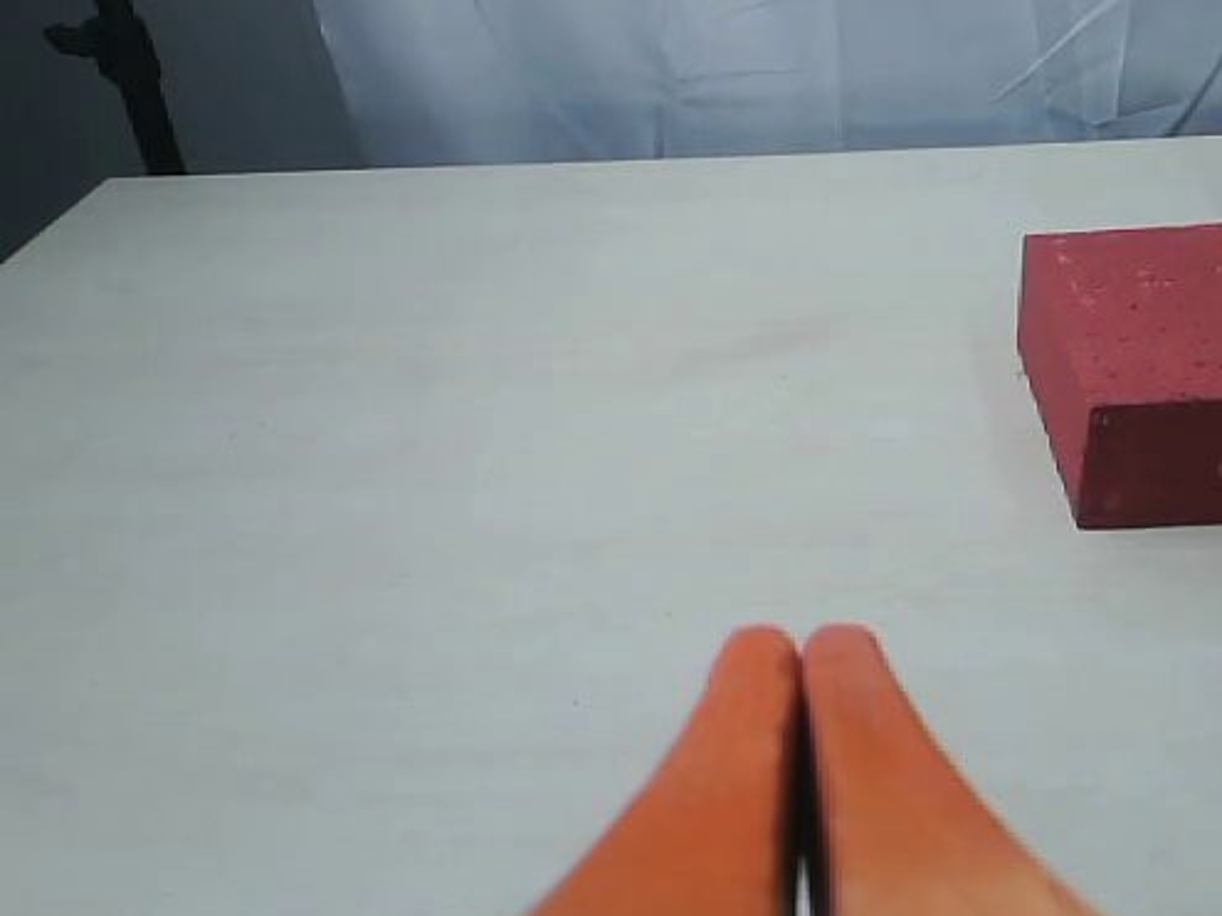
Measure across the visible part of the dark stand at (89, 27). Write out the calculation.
True span: about 5.2 cm
Edge pixels: (49, 42), (133, 13)
Span in the image = sqrt((133 - 49)^2 + (42 - 13)^2) = 89 px
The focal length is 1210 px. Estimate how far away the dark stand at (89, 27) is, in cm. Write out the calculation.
Depth = focal length * true span / span in the image = 1210 * 5.2 / 89 = 70.7 cm
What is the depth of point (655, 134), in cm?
71.0
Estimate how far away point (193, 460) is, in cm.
46.2
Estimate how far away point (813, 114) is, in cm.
70.2
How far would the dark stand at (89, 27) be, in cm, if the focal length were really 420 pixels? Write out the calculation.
Depth = focal length * true span / span in the image = 420 * 5.2 / 89 = 24.5 cm
